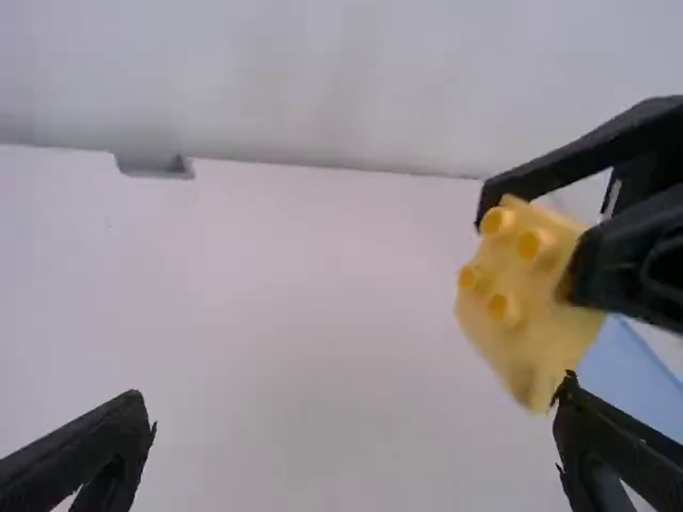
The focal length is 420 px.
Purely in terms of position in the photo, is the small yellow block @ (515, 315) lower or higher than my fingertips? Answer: In the photo, the small yellow block @ (515, 315) appears higher than the fingertips.
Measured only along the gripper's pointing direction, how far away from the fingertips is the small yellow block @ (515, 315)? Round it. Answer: Ignoring sideways offset, the small yellow block @ (515, 315) is ahead of the fingertips along the tool axis by 1 cm.
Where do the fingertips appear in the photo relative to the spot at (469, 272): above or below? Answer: The fingertips appear below the spot at (469, 272) in the photo.
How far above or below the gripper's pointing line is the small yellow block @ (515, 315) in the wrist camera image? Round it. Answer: In the end effector's frame, the small yellow block @ (515, 315)'s up/down displacement from the approach line is 2 cm up.
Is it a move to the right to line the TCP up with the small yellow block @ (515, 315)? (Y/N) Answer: Y.
